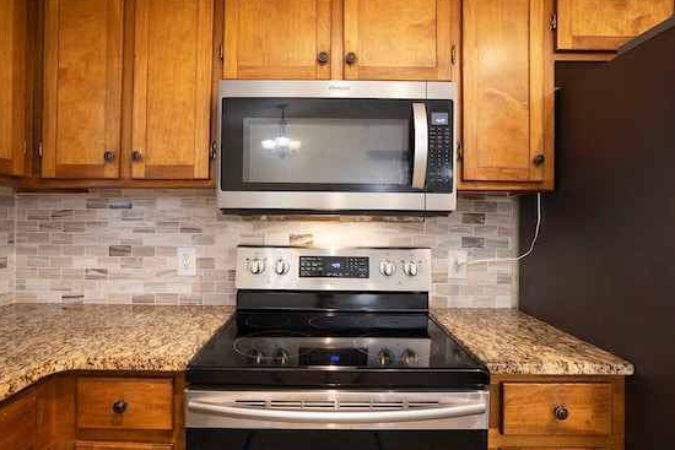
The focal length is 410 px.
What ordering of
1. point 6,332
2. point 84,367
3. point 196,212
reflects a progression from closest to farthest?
point 84,367, point 6,332, point 196,212

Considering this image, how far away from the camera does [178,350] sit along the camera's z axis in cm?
112

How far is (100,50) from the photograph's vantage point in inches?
54.9

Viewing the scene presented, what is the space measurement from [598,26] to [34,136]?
1978mm

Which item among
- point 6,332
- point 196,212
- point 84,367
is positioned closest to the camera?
point 84,367

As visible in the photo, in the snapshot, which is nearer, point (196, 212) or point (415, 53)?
point (415, 53)

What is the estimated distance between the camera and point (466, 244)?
1769 millimetres

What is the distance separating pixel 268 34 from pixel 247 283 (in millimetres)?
900

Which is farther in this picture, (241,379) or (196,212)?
(196,212)

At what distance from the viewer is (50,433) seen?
1.02 meters

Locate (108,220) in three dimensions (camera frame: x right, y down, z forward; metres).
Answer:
(-0.98, -0.02, 1.69)

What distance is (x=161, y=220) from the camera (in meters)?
1.70

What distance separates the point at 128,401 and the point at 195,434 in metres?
0.20

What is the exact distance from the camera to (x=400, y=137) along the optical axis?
137 cm

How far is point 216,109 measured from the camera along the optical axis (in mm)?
1412

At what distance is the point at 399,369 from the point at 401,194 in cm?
57

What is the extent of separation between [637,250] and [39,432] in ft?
5.24

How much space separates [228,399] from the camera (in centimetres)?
102

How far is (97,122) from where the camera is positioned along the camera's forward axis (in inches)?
54.8

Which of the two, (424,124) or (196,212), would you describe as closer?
(424,124)

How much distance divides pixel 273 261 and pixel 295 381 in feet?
1.93

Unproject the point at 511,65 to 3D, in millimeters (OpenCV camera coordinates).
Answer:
(597, -549, 1444)

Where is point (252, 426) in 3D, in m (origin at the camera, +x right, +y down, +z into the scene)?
(-0.22, 0.52, 1.02)
